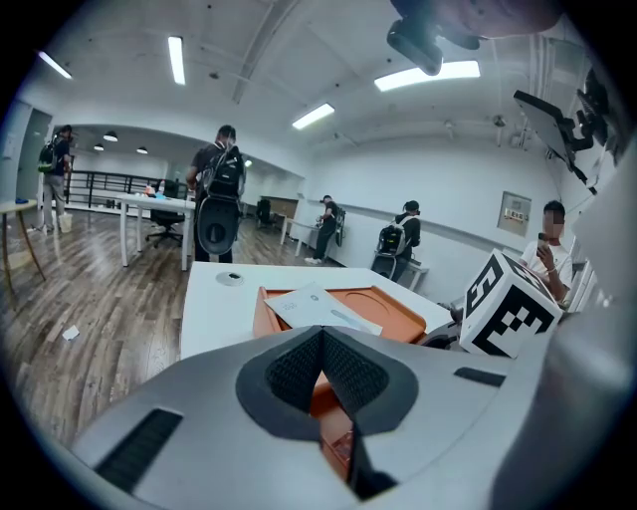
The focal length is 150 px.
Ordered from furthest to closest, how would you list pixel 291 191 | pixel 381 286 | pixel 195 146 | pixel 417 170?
pixel 291 191, pixel 195 146, pixel 417 170, pixel 381 286

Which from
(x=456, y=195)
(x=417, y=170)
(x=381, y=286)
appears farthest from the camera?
(x=417, y=170)

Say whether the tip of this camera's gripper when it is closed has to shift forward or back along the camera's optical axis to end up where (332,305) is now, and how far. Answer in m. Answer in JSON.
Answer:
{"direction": "forward", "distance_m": 0.091}

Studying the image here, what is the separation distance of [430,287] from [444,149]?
2333 millimetres

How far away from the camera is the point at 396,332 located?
0.187 metres

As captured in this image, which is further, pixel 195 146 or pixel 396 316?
pixel 195 146

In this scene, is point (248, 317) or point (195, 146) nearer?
point (248, 317)

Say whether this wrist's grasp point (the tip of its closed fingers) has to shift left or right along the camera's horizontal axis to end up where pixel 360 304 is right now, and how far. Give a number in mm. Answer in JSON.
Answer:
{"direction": "right", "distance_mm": 60}

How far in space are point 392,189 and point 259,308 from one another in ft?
10.133

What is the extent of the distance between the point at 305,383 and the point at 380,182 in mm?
3318

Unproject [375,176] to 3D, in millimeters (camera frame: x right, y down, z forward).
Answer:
(1141, -1593, 2851)

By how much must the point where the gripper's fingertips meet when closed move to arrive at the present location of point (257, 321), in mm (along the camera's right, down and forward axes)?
(-91, 36, 69)

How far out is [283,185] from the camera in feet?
16.520

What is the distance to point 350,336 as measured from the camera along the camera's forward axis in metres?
0.090

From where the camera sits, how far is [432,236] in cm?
209.0

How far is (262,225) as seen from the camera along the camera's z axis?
5137mm

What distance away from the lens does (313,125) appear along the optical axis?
10.032ft

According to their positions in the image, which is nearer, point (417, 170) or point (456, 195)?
point (456, 195)

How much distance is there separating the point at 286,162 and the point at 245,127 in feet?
4.761

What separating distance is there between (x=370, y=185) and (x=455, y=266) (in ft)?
7.227

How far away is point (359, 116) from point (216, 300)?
3.692 m

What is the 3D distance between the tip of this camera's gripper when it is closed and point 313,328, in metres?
0.015

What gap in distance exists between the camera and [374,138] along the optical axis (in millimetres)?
2788

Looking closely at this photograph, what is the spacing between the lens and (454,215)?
1.810 m

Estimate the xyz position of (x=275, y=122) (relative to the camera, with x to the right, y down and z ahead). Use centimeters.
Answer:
(-122.1, -349.9, 317.8)

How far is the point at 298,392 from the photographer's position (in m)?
0.069

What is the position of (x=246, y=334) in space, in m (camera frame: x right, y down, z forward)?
(-0.112, 0.122, 0.196)
